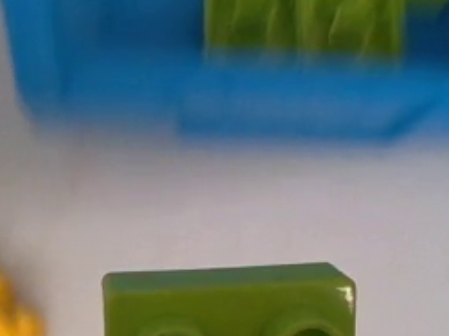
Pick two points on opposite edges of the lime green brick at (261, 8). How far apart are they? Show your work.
Actual size ≈ 2.9 cm
Endpoints: (205, 8), (293, 8)
Size in the image = 293 - 205 = 88 px
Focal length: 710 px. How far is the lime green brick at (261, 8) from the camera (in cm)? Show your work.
Distance from the camera = focal length · actual size / size in the image = 710 · 2.9 / 88 = 23.4 cm
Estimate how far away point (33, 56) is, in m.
0.18
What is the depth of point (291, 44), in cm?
23.2
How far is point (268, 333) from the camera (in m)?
0.08
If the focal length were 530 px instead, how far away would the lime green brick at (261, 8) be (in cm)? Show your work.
Distance from the camera = focal length · actual size / size in the image = 530 · 2.9 / 88 = 17.5 cm
